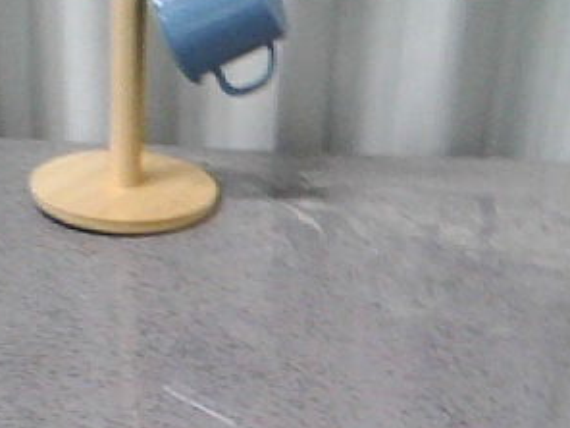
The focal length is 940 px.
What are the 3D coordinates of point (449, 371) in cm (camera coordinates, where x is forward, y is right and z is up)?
(45.6, 8.0, -7.6)

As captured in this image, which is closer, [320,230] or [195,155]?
[320,230]

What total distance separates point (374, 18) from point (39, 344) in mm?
414

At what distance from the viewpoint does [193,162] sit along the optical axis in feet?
2.226

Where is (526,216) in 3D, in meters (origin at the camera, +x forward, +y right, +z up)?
(0.663, 0.167, -0.003)

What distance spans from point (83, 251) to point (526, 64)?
40.1 cm

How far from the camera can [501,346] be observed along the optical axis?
1.584 feet

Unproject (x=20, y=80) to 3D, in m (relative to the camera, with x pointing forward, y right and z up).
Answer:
(0.759, -0.213, 0.107)

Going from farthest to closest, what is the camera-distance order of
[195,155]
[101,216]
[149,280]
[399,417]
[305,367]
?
[195,155]
[101,216]
[149,280]
[305,367]
[399,417]

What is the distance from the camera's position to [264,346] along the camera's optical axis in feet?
1.529

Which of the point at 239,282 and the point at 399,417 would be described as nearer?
the point at 399,417

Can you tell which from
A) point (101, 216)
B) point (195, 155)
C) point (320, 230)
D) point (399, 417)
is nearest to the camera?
point (399, 417)

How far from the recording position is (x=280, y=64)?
76.4cm

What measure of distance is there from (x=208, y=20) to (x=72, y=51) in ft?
0.763

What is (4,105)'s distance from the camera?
30.21 inches

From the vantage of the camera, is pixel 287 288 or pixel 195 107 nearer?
pixel 287 288

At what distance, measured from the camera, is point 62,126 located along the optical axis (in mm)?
768

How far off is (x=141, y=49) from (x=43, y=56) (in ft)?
0.639

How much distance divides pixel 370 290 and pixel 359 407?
0.126 metres

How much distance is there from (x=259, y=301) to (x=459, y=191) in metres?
0.245

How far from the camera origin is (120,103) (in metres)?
0.602

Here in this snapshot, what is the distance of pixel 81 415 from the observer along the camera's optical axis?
399 mm

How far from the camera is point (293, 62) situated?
763mm
